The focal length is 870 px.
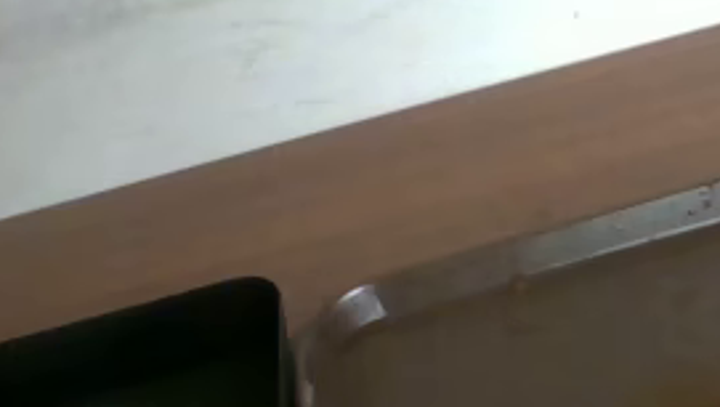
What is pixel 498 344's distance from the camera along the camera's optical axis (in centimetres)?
37.4

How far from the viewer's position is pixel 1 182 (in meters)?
0.65

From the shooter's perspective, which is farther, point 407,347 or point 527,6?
point 527,6

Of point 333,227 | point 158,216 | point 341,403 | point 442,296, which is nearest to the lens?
point 341,403

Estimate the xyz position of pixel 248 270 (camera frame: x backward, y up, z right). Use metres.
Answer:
(-0.487, -0.038, -0.064)

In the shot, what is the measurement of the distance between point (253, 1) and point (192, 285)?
8.39 inches

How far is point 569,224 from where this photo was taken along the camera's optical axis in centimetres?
41.9

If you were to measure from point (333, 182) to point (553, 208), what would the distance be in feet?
0.50

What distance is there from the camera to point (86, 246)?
57.6cm

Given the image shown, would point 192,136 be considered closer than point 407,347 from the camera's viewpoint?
No

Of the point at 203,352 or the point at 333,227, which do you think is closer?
the point at 203,352

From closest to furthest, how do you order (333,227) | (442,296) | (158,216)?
1. (442,296)
2. (333,227)
3. (158,216)

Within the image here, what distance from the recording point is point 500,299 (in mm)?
402

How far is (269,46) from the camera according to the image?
0.61 metres

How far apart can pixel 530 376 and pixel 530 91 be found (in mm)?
291

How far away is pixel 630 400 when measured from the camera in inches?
12.86

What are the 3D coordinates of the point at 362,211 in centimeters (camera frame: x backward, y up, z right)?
(-51.2, -0.5, 0.1)

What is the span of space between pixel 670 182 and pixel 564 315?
0.391 feet

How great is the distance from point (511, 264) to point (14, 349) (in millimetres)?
241

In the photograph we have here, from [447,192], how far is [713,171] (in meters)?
0.14

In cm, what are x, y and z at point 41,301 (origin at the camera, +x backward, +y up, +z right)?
(-52.2, -6.1, -19.7)

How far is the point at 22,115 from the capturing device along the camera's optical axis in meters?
0.62

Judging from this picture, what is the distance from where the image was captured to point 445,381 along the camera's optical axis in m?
0.36
